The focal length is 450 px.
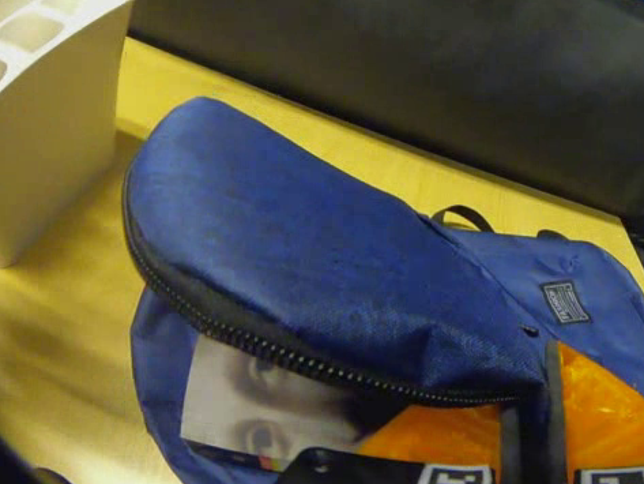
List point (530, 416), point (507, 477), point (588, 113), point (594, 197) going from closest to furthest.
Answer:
point (507, 477) → point (530, 416) → point (588, 113) → point (594, 197)

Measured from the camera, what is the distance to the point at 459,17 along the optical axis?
40.4 centimetres

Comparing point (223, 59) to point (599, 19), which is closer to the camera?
point (599, 19)

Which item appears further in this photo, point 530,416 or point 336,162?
point 336,162

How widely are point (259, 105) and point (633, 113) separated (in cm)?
48.6

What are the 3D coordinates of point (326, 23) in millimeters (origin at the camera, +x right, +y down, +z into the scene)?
(-18, -284, 466)

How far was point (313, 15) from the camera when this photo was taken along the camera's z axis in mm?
464

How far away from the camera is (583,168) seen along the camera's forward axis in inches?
18.92

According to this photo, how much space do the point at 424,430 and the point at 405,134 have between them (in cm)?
49.1

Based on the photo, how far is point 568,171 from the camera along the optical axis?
19.31 inches

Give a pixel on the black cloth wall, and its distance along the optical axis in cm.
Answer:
(486, 27), 40.0 cm

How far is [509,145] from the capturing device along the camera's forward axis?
0.495 meters

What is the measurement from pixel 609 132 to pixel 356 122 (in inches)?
13.12

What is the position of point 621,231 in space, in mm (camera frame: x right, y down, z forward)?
(412, -6, 501)

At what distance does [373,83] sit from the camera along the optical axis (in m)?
0.501

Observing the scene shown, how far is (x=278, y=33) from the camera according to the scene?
0.495 meters

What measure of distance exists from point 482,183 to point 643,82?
0.254 m

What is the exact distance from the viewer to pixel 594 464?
78 mm
